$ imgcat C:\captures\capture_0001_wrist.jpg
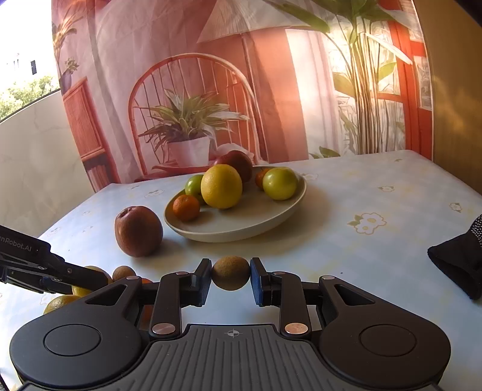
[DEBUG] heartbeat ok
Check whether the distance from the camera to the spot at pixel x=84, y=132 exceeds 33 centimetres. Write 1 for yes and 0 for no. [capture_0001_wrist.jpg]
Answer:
1
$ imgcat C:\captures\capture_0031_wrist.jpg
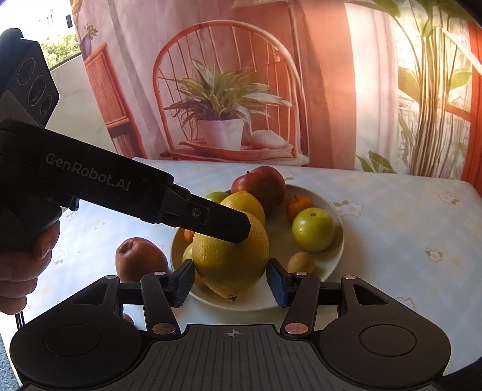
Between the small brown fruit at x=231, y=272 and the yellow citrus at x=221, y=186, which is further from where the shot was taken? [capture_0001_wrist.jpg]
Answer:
The yellow citrus
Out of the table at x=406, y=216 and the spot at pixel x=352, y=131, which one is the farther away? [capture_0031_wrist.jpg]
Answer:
The spot at pixel x=352, y=131
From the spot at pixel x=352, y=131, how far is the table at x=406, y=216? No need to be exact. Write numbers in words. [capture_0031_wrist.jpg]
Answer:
Twenty-five centimetres
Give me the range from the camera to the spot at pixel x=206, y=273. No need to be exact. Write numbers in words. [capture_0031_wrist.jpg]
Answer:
Thirteen centimetres
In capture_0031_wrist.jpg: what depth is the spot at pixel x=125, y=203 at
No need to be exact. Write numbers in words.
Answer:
Seven centimetres
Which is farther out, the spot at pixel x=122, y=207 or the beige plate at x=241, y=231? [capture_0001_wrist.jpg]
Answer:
The spot at pixel x=122, y=207
